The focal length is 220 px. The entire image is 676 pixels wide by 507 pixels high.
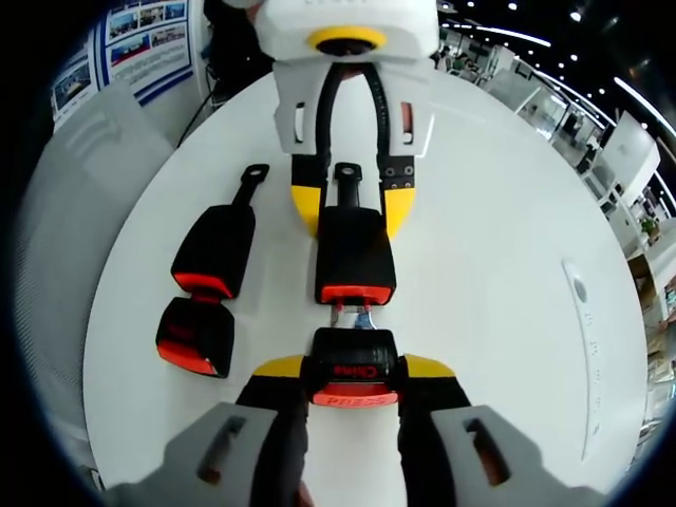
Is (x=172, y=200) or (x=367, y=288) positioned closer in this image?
(x=367, y=288)

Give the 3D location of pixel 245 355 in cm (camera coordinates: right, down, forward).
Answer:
(-6.5, 6.4, 12.7)

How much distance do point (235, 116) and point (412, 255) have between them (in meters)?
0.385

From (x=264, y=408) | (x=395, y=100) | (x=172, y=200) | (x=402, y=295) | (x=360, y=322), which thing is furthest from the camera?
(x=172, y=200)

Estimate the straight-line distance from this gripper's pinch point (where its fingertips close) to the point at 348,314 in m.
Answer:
0.030

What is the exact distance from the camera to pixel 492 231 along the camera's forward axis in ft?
0.679

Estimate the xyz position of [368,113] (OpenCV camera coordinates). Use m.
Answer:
(0.040, -0.256, 0.334)

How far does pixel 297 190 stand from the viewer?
14.8 centimetres

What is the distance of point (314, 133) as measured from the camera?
12.3cm

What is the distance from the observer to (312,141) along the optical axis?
0.411ft

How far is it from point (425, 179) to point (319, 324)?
0.659 ft

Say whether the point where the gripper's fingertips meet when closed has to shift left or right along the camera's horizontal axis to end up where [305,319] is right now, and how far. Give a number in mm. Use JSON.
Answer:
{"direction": "left", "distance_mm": 30}

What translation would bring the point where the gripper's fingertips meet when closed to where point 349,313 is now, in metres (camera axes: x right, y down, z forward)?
(-0.002, -0.027, 0.016)

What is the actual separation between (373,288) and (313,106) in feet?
0.387

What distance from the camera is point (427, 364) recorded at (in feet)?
0.305

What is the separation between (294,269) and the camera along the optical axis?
0.537 feet

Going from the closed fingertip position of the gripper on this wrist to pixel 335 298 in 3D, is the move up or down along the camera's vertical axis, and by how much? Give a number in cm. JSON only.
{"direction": "up", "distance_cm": 3.6}

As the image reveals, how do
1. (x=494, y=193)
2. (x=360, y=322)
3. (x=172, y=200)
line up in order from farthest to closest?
1. (x=494, y=193)
2. (x=172, y=200)
3. (x=360, y=322)

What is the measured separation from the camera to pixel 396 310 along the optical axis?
15.4cm

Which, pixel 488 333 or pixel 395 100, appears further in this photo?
pixel 488 333

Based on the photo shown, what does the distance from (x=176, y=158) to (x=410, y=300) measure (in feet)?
1.179

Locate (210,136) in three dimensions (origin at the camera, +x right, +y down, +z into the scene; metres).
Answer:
(-0.215, -0.194, 0.271)

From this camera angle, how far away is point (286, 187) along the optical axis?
0.692 ft

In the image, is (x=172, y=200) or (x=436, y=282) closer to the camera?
(x=436, y=282)

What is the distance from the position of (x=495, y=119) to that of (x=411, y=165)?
70.2 cm

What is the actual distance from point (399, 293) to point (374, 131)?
252 millimetres

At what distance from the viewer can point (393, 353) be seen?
112 mm
